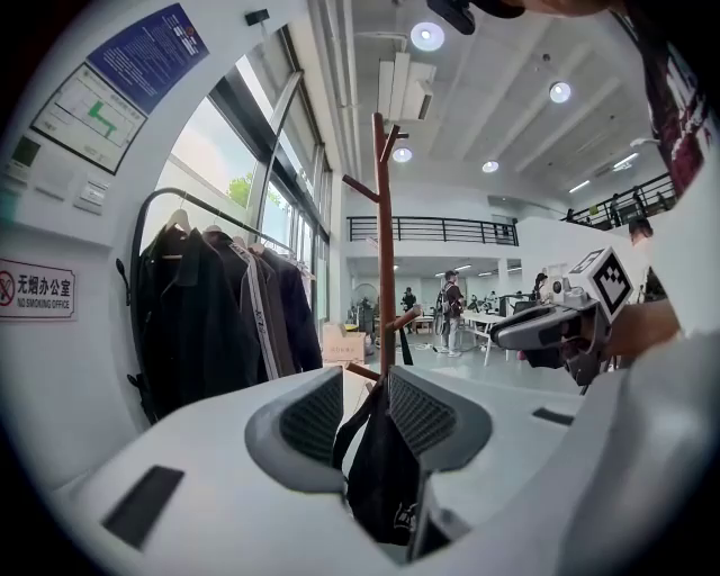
Prompt: The rack pole near (386, 225) is it farther from camera than the surface at (268, 316)?
Response: No.

Prompt: Give me the depth of the surface at (442, 163). (Unit: cm)
Response: 463 cm.

Prompt: How far is the surface at (491, 374) away from the rack pole near (386, 225)? (Unit: cm)
Response: 274 cm.

Prompt: Need to know the nearer one: the surface at (323, 203) or the surface at (491, 374).
Response: The surface at (491, 374).

